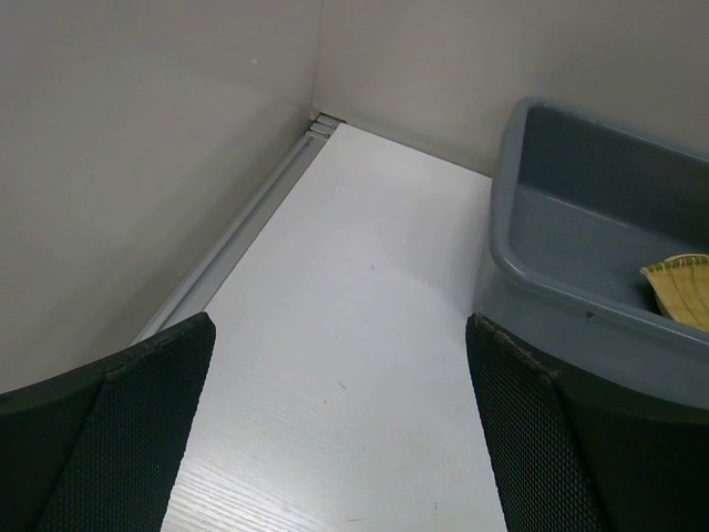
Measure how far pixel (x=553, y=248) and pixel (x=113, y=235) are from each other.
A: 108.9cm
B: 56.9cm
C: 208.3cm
B
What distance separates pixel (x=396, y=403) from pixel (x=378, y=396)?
2.0cm.
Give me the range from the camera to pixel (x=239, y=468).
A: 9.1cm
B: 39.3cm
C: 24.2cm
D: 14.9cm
B
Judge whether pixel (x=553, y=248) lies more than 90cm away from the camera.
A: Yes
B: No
B
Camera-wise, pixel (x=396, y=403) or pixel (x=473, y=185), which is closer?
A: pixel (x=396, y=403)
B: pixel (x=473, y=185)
A
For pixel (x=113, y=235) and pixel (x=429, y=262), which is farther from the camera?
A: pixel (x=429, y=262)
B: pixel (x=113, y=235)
A
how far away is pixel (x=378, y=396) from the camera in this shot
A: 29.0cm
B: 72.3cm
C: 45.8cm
C
